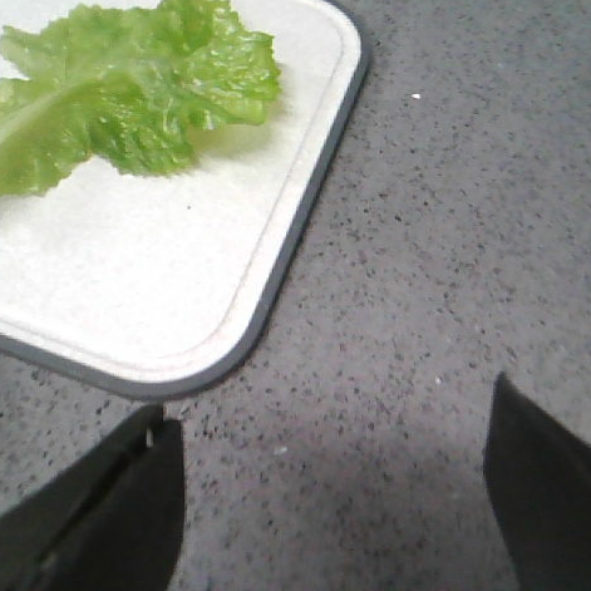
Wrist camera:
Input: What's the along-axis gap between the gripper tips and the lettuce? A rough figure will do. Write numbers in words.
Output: nineteen centimetres
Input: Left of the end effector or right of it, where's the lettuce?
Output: left
